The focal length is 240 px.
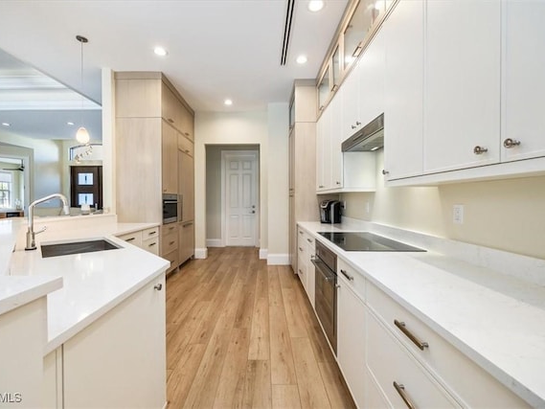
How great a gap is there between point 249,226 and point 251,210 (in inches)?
16.6

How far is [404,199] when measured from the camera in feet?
6.37

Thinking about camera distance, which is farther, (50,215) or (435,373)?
(50,215)

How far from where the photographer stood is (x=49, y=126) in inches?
189

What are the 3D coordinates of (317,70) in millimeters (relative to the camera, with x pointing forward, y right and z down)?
(3384, 616, -1862)

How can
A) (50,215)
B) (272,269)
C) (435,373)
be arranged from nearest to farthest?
(435,373) < (50,215) < (272,269)

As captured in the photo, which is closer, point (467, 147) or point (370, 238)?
point (467, 147)

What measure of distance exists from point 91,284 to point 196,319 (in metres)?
1.69

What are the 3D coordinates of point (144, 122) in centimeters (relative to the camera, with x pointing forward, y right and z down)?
(333, -182, -116)

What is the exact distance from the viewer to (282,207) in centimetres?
435

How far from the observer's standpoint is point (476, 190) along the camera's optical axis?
4.23ft

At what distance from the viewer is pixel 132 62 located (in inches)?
121

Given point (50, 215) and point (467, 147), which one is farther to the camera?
point (50, 215)

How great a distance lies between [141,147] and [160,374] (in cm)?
301

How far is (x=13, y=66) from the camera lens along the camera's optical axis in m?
3.22

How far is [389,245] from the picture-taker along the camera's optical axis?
179 cm

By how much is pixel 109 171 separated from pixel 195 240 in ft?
7.02

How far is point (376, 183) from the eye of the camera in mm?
2425

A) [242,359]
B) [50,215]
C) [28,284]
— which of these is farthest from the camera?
[50,215]

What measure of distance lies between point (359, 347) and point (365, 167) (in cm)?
171

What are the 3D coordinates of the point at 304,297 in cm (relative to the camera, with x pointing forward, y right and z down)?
(301, 38, 115)

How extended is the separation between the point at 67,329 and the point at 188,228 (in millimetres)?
4002

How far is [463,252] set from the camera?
4.39 ft
